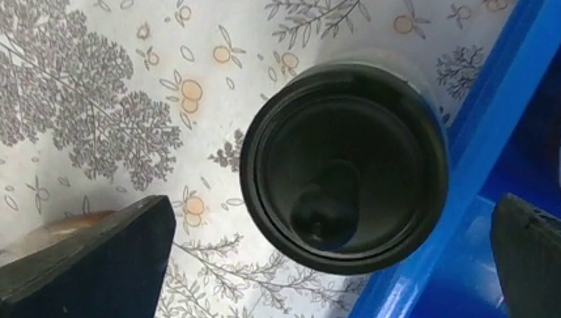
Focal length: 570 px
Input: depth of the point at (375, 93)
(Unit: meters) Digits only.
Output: 0.156
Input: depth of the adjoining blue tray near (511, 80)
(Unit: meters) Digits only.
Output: 0.168
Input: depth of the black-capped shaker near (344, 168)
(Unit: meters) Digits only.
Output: 0.157
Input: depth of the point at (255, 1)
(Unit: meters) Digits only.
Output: 0.266
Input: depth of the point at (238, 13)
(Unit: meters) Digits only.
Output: 0.269
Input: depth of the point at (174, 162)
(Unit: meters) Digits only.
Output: 0.295
